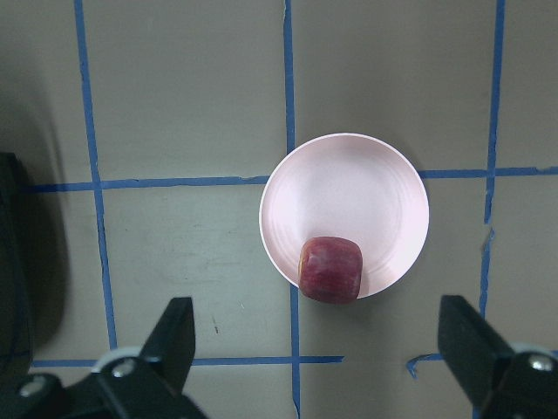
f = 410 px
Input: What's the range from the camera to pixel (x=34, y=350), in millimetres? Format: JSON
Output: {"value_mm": 533}
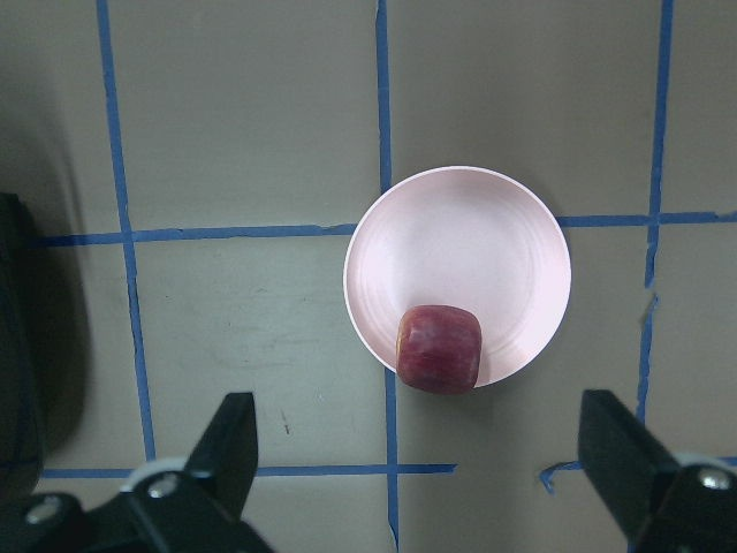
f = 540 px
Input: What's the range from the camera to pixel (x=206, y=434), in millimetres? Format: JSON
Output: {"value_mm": 121}
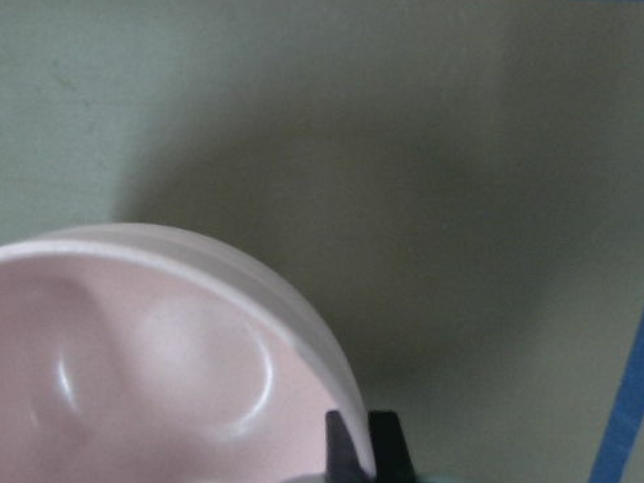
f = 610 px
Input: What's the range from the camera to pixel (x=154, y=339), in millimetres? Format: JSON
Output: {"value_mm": 185}
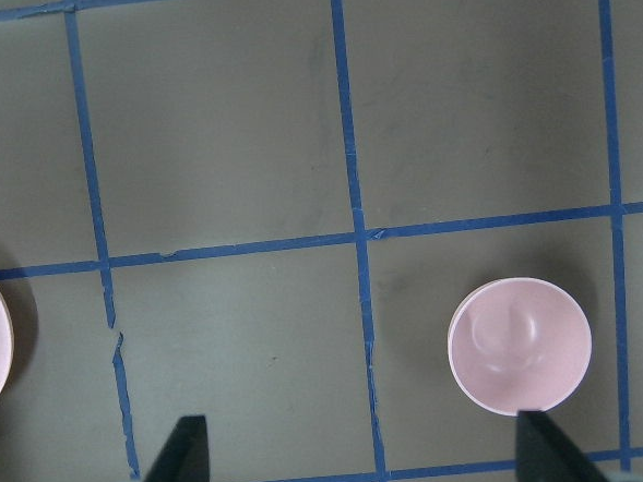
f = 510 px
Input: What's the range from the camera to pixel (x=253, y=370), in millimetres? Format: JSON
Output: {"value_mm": 480}
